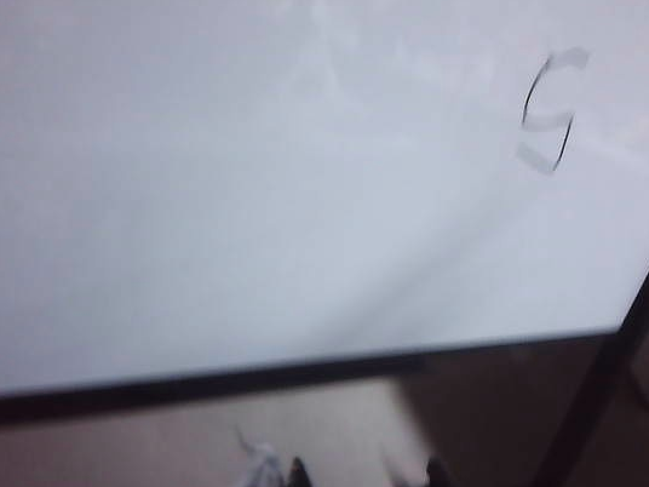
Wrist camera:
Question: Estimate how far from the lens the spot at pixel (488, 181) is. (in centimetres) Return JSON.
Answer: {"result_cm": 53.5}

Question: Is the spot at pixel (223, 333) nearer to the camera than the spot at pixel (535, 401), or the other way round? Return JSON.
Answer: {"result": "spot at pixel (223, 333)"}

Question: Where along the depth axis is the spot at pixel (413, 418), counting from the camera? (in centimetres) Return JSON.
Answer: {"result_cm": 148.4}

Question: Depth ordering question: the spot at pixel (1, 172) in front of the spot at pixel (179, 390) relative to the camera? Return JSON.
Answer: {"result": true}

Question: Compute the depth of the spot at pixel (311, 412) in camera coordinates. (in centimetres) Return JSON.
Answer: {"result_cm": 145.3}

